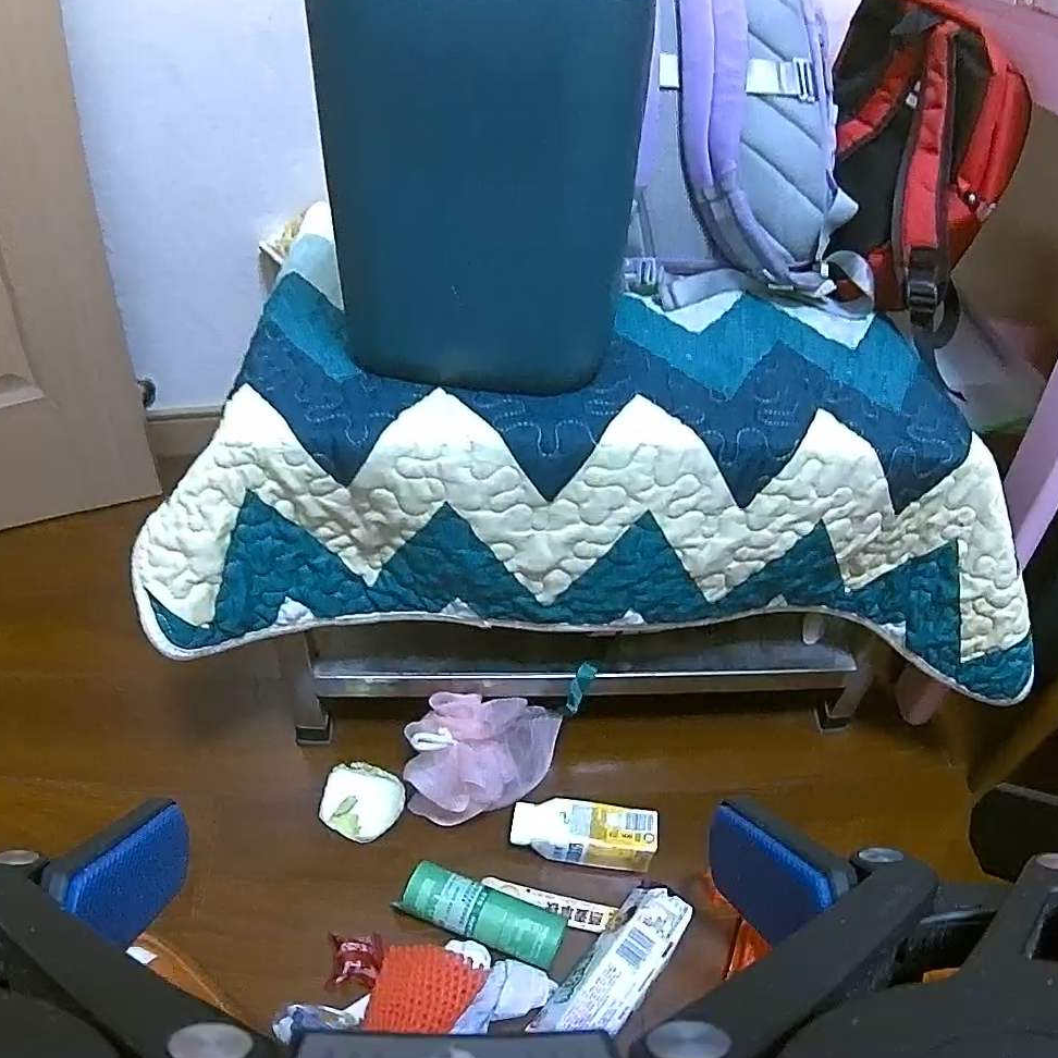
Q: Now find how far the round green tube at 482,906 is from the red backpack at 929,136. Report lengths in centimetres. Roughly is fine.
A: 81 cm
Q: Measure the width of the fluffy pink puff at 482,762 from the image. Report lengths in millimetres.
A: 122 mm
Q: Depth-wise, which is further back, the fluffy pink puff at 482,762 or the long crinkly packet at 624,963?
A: The fluffy pink puff
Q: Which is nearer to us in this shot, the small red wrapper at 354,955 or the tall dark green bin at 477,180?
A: The tall dark green bin
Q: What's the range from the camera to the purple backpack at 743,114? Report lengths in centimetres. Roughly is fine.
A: 60 cm
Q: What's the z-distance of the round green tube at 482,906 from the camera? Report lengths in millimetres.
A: 649 mm
